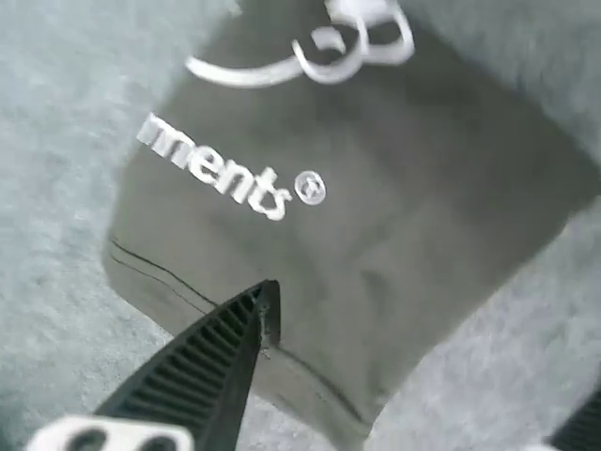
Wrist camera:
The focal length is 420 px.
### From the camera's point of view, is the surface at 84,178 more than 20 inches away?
No

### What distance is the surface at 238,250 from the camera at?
7.5 inches

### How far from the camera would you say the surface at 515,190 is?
6.5 inches

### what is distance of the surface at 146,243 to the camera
7.9 inches

